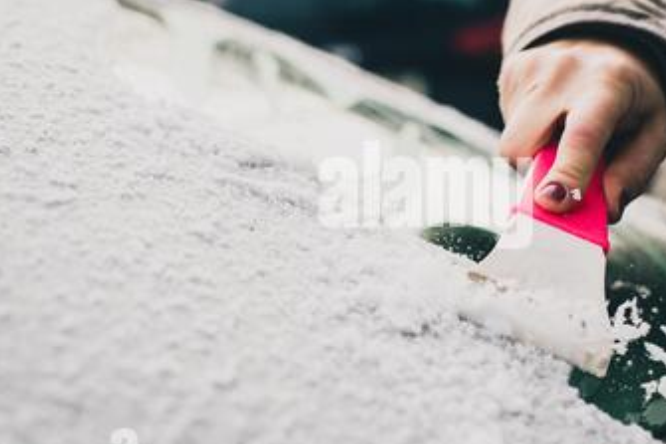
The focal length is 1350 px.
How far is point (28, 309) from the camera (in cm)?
70.7
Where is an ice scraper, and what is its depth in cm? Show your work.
Position in the image: (553, 275)
Edge pixels: (541, 150), (565, 359)
Span in the image = sqrt((565 - 541)^2 + (359 - 150)^2) = 210 px
True span ≈ 12.5 cm
Distance from the camera = focal length * true span / span in the image = 1350 * 12.5 / 210 = 80.4 cm
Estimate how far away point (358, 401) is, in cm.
71.5
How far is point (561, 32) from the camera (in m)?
0.980
